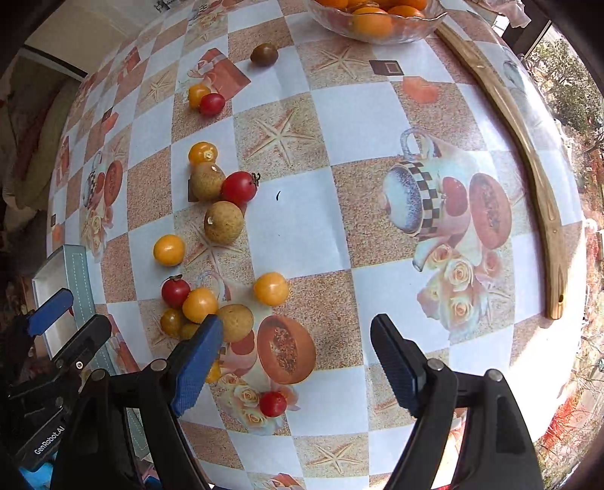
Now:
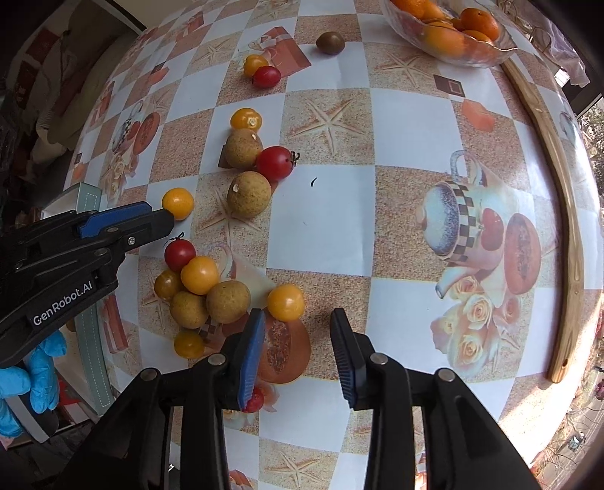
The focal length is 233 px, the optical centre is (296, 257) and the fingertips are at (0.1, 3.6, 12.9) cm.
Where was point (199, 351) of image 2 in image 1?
[217, 373]
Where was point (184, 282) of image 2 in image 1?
[187, 315]
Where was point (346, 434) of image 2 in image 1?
[369, 413]
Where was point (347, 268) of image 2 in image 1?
[327, 266]
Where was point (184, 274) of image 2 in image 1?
[185, 309]
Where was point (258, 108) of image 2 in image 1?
[211, 138]
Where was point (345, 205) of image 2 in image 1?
[311, 209]
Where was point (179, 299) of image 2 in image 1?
[185, 332]
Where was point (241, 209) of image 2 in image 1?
[220, 238]
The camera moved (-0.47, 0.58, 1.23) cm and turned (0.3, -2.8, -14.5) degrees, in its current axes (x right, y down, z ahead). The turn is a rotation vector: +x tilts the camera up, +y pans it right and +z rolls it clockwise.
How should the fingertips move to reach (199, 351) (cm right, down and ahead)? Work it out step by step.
Same point in image 1: (217, 373)
Lens distortion: too large to triangulate
Depth ≈ 14.2 cm
Right of the camera ≈ -6.7 cm
Down from the camera ≈ 6.5 cm
From the fingertips = (right, down, depth) − fingertips = (-6.7, 6.5, 14.2) − (0.1, 3.6, 12.9) = (-6.8, 2.9, 1.3) cm
Between the fingers? no
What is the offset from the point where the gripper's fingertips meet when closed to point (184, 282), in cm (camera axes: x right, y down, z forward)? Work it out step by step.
Same point in image 1: (187, 315)
Lens distortion: too large to triangulate
Depth ≈ 13.3 cm
Right of the camera ≈ -7.0 cm
Down from the camera ≈ 1.6 cm
From the fingertips = (right, down, depth) − fingertips = (-7.0, 1.6, 13.3) − (0.1, 3.6, 12.9) = (-7.1, -2.0, 0.4) cm
Between the fingers? no
